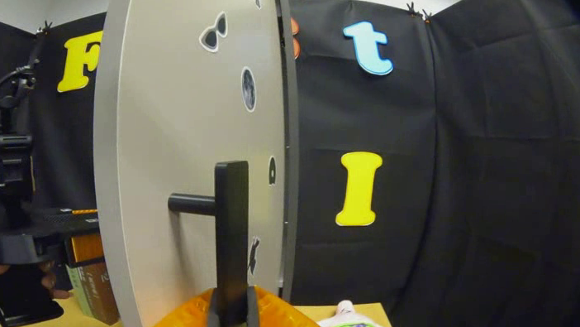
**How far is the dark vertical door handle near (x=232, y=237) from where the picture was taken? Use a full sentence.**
The dark vertical door handle near (x=232, y=237) appears at a camera distance of 4.4in.

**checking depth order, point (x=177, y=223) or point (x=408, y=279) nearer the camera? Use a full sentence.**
Out of point (x=177, y=223) and point (x=408, y=279), closest to the camera is point (x=177, y=223).

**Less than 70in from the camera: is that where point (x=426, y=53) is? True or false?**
true

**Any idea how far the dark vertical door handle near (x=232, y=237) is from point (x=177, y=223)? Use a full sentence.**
Point (x=177, y=223) lies at a distance from the dark vertical door handle near (x=232, y=237) of about 1.2in.

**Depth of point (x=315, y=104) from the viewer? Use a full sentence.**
The distance between the lens and point (x=315, y=104) is 29.4in.

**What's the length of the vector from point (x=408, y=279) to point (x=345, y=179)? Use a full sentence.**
Measured in 3D, the distance from point (x=408, y=279) to point (x=345, y=179) is 19.1in.

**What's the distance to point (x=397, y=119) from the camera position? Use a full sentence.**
The depth of point (x=397, y=119) is 29.5in.

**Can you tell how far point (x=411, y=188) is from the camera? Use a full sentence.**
The estimated depth of point (x=411, y=188) from the camera is 30.2in.

